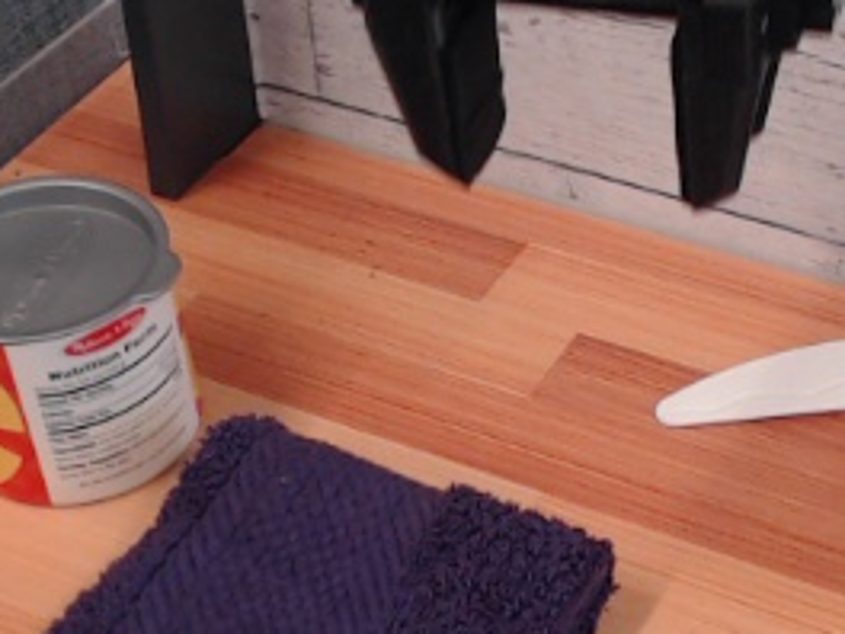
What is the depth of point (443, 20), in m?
0.379
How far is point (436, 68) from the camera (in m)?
0.381
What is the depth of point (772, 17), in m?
0.361
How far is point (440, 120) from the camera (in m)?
0.392
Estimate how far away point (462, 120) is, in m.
0.398
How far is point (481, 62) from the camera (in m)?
0.404
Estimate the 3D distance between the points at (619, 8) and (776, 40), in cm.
3.0
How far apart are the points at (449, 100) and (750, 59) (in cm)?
6.5
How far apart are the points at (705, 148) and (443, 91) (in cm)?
5.3
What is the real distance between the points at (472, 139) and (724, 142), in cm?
5.8
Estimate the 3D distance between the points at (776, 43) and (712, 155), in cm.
2.4
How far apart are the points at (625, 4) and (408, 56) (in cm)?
4.4
